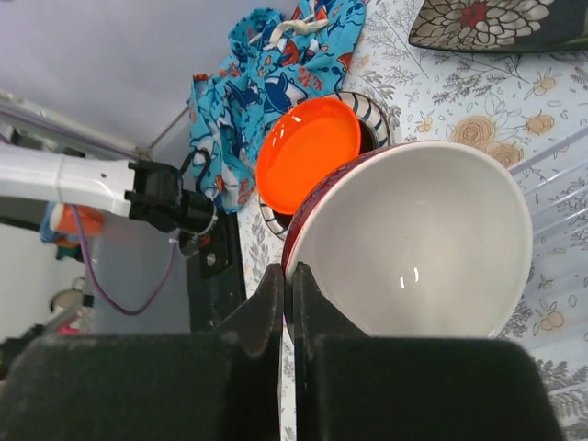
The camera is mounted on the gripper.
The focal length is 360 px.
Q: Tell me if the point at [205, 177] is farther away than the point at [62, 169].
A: yes
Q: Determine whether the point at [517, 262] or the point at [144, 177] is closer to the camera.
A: the point at [517, 262]
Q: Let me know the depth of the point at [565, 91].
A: 30.4 centimeters
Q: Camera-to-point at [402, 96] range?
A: 41.4 centimeters
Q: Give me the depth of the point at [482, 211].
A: 16.2 centimeters
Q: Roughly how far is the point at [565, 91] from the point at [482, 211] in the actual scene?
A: 23.0 centimeters
